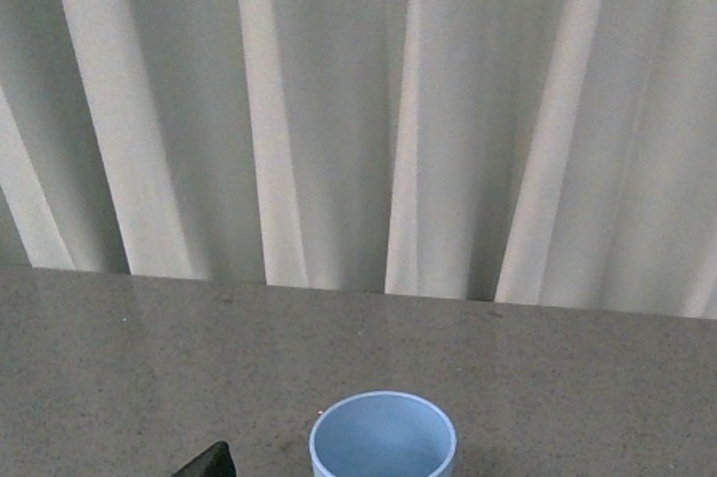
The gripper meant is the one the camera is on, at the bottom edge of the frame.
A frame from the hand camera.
left/right distance from the fingertips to the cup
a. right 4 cm
b. left 4 cm
b.
How far should I advance the hand so its fingertips are level with the cup?
a. 108 cm
b. 49 cm
c. 10 cm
d. 23 cm
d.
